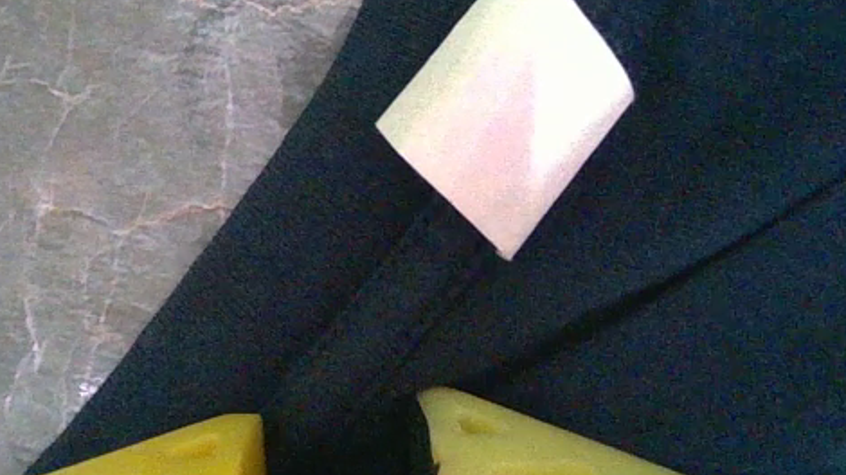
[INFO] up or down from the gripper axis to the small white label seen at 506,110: up
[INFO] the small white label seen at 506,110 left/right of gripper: right
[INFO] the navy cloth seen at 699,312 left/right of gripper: right
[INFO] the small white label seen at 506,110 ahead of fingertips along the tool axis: 0.006 metres
